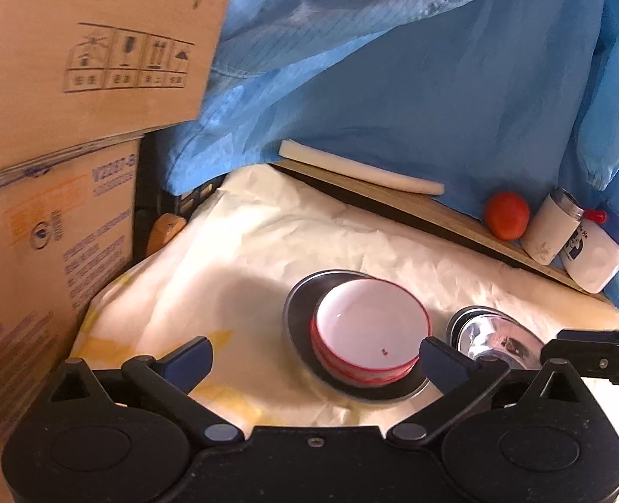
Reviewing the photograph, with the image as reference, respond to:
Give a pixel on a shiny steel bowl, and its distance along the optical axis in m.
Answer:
[491, 338], 0.308 m

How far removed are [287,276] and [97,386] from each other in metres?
0.263

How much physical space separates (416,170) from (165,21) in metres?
0.395

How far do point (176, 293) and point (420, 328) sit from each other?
192mm

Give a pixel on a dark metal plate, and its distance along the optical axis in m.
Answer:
(300, 310), 0.233 m

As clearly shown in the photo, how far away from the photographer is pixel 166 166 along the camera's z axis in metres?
0.259

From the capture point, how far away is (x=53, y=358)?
15.6 centimetres

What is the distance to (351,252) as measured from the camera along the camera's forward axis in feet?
1.285

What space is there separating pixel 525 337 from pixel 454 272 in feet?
0.468

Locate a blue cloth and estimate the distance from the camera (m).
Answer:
(398, 74), 0.355 m

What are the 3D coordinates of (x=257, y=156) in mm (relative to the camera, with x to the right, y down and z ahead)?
(-66, -121, 393)

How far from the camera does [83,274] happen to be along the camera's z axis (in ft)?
0.601

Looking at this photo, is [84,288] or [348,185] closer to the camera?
[84,288]

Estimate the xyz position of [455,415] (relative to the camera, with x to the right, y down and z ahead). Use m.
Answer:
(0.033, 0.037, 0.060)

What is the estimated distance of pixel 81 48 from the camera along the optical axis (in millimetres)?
80

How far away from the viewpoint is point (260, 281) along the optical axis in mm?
308

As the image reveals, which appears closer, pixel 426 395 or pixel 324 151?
pixel 426 395

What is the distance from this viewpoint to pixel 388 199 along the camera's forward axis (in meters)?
0.404

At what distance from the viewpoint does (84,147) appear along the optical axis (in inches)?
4.34

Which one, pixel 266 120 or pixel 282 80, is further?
pixel 266 120
